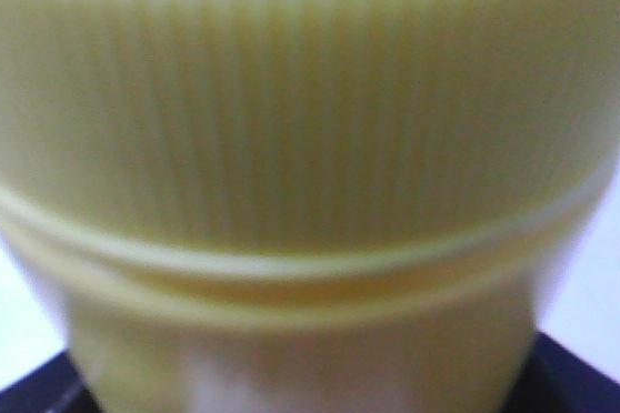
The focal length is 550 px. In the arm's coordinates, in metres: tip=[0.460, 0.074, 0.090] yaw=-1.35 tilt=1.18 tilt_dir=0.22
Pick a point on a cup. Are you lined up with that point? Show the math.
Cup: at (299, 159)
Going straight down, the gripper lands at: (323, 323)
Offset right in the image: about -0.005 m
Offset up in the image: about 0.015 m
Image right, in the arm's axes = (cos(yaw), sin(yaw)) = (cos(-1.35), sin(-1.35)) = (0.219, -0.976)
Image up, in the arm's axes = (-sin(yaw), cos(yaw)) = (0.976, 0.219)
Move = offset right * image right + offset up * image up = -0.005 * (0.219, -0.976) + 0.015 * (0.976, 0.219) = (0.014, 0.008) m
Goal = tip + move = (0.460, 0.074) + (0.014, 0.008) = (0.474, 0.082) m
Length of the move = sqrt(0.014^2 + 0.008^2) = 0.016 m
Lined up (within 0.02 m)? 0.016 < 0.02, so yes
